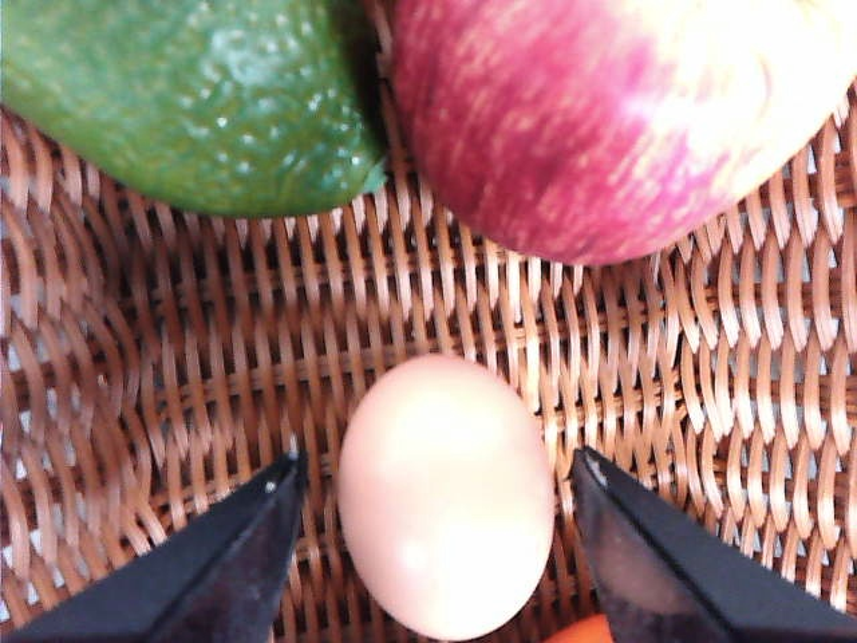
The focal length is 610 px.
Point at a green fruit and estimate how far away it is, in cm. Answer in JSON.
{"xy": [188, 99], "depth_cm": 8.8}
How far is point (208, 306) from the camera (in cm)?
13.9
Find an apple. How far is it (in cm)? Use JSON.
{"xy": [616, 121], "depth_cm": 7.6}
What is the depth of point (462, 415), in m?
0.111
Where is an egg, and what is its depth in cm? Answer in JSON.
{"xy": [447, 493], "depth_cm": 11.0}
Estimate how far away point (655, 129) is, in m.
0.076
